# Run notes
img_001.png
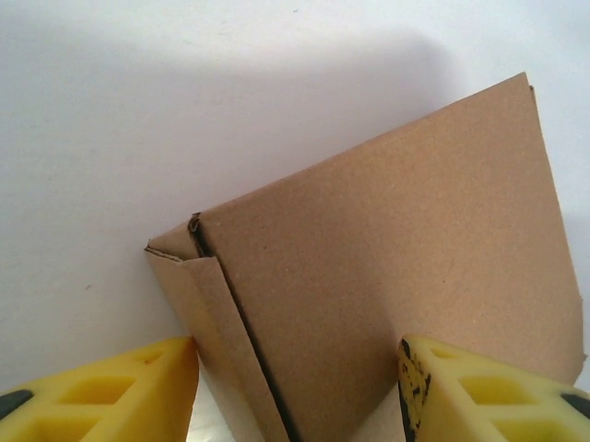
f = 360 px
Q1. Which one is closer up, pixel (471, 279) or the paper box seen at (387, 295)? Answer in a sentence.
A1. For pixel (471, 279) versus the paper box seen at (387, 295), closer to the camera is the paper box seen at (387, 295).

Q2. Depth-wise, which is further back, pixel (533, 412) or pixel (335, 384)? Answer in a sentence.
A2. Between pixel (533, 412) and pixel (335, 384), the one lying at greater depth is pixel (335, 384).

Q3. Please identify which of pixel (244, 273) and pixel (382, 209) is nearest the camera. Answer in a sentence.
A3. Looking at pixel (244, 273) and pixel (382, 209), what sits nearer the lens is pixel (244, 273).

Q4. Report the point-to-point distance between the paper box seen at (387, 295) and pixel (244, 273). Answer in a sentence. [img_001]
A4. Taking depth into account, the paper box seen at (387, 295) and pixel (244, 273) are 4.2 cm apart.

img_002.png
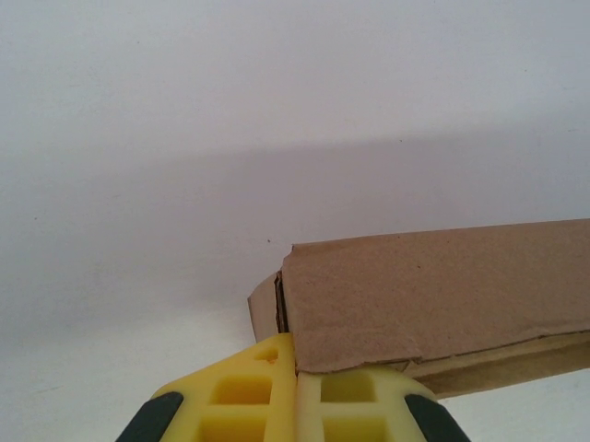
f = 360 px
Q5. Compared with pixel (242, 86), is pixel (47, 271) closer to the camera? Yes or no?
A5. Yes.

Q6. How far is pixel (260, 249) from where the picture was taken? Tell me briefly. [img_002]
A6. The camera is separated from pixel (260, 249) by 19.6 cm.

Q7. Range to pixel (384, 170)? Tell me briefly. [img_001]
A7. The camera sees pixel (384, 170) at a depth of 9.6 cm.

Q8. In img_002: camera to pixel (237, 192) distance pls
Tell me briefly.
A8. The camera is separated from pixel (237, 192) by 20.0 cm.

